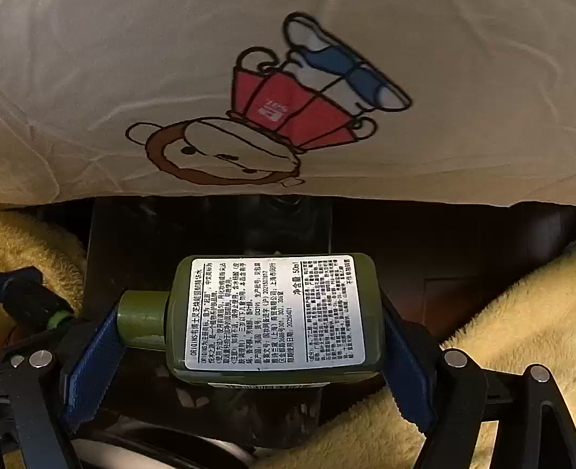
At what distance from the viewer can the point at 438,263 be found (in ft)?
1.06

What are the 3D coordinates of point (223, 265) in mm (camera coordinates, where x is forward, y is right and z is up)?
(101, -20, -10)

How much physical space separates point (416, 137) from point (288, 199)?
0.12 m

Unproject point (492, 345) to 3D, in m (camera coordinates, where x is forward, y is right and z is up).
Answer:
(0.255, 0.193, -0.105)

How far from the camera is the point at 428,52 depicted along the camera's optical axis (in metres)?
0.07

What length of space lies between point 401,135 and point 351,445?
213 mm

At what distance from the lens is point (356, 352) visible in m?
0.09

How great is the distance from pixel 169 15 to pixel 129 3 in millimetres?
11

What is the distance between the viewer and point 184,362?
0.280 ft

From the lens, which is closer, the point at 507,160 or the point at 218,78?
the point at 218,78

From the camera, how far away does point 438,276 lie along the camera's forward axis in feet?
1.06

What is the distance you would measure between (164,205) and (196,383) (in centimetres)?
17.7

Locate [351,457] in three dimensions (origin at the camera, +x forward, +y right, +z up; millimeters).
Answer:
(196, 51, -160)

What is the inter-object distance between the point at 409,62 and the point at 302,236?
0.513 ft

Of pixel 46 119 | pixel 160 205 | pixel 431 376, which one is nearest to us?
pixel 431 376

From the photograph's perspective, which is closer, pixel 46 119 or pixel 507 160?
pixel 46 119

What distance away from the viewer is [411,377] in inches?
3.05

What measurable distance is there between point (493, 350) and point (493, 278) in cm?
9.2

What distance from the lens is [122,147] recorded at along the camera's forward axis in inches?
5.23

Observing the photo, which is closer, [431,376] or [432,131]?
[431,376]

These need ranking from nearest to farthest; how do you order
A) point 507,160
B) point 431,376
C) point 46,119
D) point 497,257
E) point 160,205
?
point 431,376 < point 46,119 < point 507,160 < point 160,205 < point 497,257

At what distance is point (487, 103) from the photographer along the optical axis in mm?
90

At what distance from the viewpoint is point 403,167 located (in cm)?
14.0
